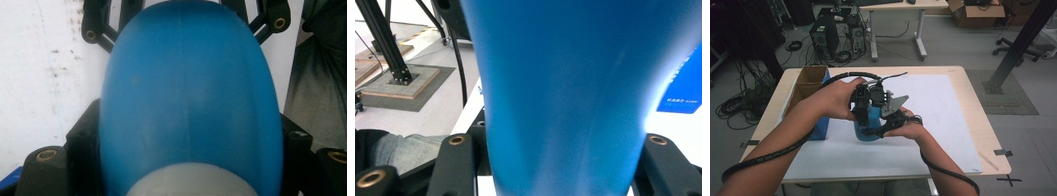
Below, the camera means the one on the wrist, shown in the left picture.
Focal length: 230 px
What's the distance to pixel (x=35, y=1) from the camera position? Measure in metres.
approx. 0.264 metres
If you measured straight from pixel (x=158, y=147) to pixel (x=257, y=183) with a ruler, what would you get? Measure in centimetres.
approx. 3.0 centimetres
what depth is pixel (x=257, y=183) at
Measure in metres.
approx. 0.066 metres
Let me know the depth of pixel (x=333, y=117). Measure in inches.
approx. 15.4 inches
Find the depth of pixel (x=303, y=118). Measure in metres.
approx. 0.407 metres
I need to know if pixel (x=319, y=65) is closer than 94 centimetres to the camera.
yep
